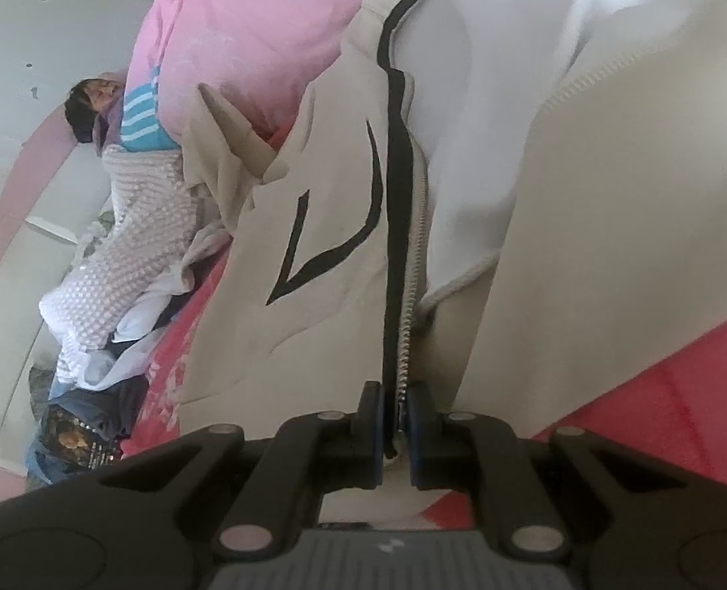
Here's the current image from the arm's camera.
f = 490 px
In three-dimensional space, how far apart are point 593,172 and point 652,442, in mm? -> ~76 millimeters
Point 3,400 is how far from the camera, in mm? -> ~917 millimeters
Checking: how far is point 547,518 from my camera right now, in mm? -> ~60 millimeters
